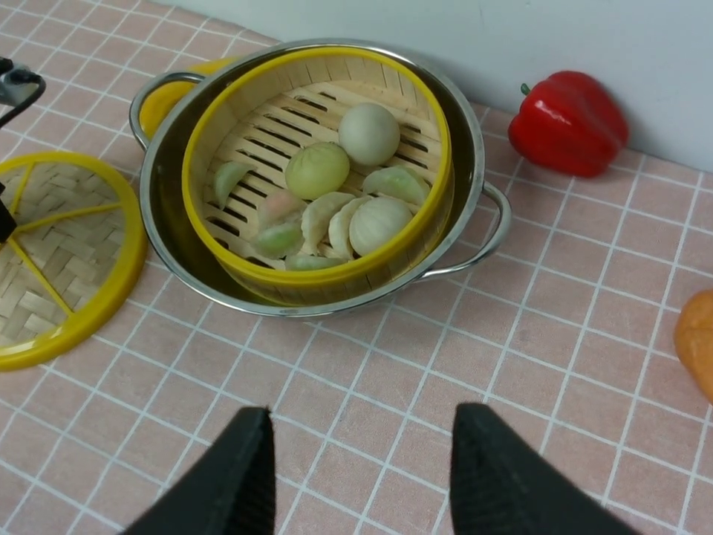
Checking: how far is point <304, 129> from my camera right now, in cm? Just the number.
60.3

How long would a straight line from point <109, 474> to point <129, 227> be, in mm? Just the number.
213

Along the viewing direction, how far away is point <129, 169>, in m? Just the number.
0.657

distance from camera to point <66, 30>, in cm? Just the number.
77.5

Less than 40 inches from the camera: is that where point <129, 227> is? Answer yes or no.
yes

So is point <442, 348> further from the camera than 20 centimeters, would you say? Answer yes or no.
yes

